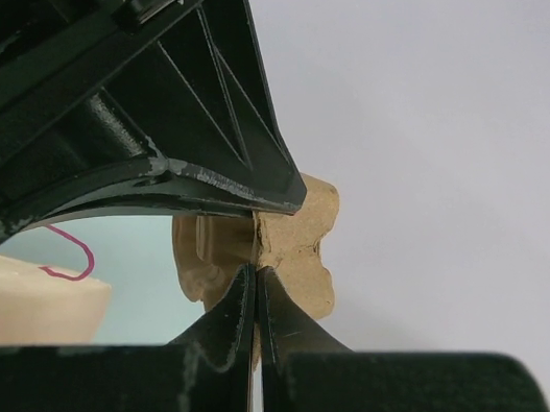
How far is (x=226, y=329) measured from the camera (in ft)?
0.274

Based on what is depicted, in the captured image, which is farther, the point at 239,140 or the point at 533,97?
the point at 533,97

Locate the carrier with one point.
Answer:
[307, 242]

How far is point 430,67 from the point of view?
0.624 m

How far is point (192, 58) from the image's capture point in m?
0.104

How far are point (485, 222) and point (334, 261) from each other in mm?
247

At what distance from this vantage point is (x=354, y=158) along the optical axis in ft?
2.279

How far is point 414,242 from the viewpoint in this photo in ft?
2.149

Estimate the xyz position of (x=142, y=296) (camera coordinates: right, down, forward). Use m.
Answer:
(-0.213, 0.144, 0.643)

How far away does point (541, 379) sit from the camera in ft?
1.902

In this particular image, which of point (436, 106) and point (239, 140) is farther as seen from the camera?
point (436, 106)

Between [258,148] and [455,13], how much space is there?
1.968 feet

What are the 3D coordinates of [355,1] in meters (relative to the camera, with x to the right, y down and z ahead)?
(0.128, -0.331, 0.673)

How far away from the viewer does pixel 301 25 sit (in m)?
0.725

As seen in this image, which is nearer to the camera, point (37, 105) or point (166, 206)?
point (37, 105)

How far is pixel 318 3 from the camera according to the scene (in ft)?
2.312

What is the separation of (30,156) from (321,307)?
0.443ft

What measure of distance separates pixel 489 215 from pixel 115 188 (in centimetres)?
62.1
